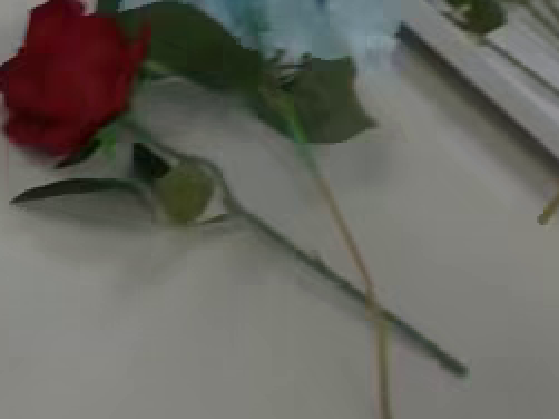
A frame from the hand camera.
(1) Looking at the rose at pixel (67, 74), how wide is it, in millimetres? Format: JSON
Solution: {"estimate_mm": 57}
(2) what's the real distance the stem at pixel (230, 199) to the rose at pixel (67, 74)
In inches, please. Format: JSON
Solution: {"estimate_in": 4.9}
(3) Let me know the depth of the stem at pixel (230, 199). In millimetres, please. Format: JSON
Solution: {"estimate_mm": 509}
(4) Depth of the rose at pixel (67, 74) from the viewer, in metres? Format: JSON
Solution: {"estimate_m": 0.427}
